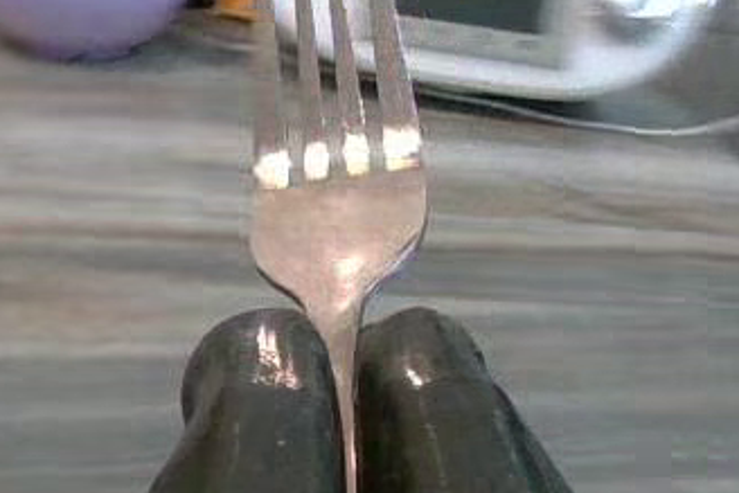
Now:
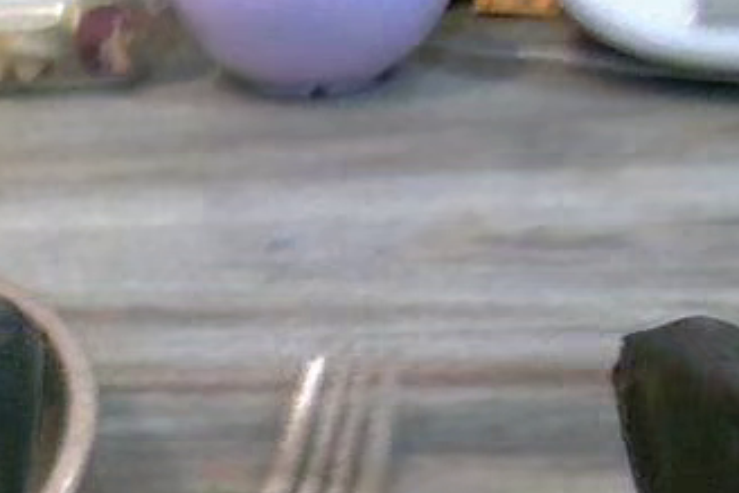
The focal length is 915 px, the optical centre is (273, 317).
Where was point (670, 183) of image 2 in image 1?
hidden
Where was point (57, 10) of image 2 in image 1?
out of view
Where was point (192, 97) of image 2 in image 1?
out of view
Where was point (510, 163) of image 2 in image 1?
[208, 118]
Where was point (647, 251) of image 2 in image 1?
hidden
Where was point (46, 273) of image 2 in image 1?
out of view
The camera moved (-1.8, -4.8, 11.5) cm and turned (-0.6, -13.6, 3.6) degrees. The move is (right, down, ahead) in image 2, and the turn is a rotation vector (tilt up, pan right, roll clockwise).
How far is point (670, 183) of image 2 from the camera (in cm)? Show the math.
In image 1: hidden, so can't triangulate
Depth by eye ≈ 31.2 cm
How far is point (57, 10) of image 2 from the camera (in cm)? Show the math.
In image 1: out of view, so can't triangulate
Depth by eye ≈ 42.3 cm
